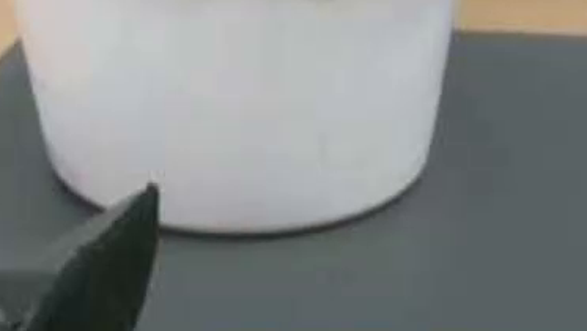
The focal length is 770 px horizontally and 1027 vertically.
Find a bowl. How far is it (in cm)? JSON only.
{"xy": [236, 46], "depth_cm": 29.4}
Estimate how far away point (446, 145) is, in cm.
44.0
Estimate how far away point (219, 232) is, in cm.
33.4
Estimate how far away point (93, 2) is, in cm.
29.0
